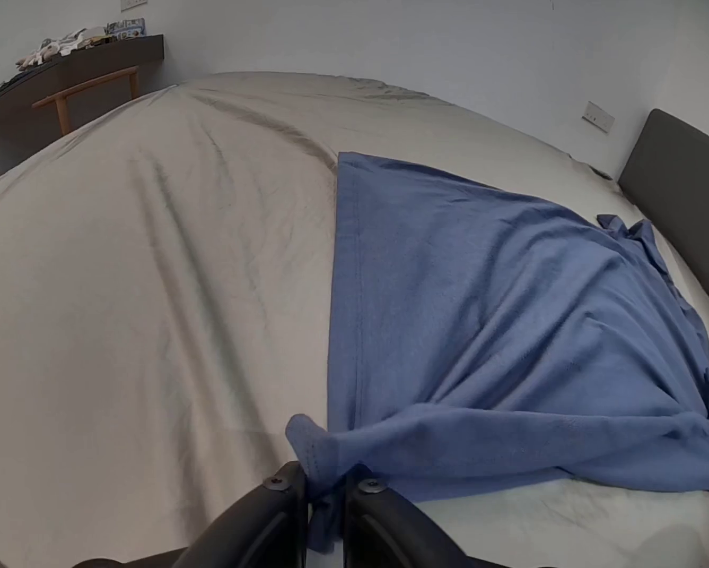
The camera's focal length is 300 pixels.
Let me know the depth of the point at (220, 166). [inches] About 12.2 in
how far is the point at (576, 496) from the point at (220, 166) in real life
[inches] About 17.0 in
Tell me how far into the scene the point at (222, 290) sits, measured from the camera. [inches] About 7.1 in
What depth would a depth sensor at the camera report for the point at (515, 135)? [inches] About 37.7 in
What distance separates the point at (378, 333) from the camera? [inches] About 6.9 in
Is the separation between the point at (159, 372) and the camera under 4 in? No
Does the camera see the point at (163, 165) at a greater distance than the point at (576, 496)? Yes
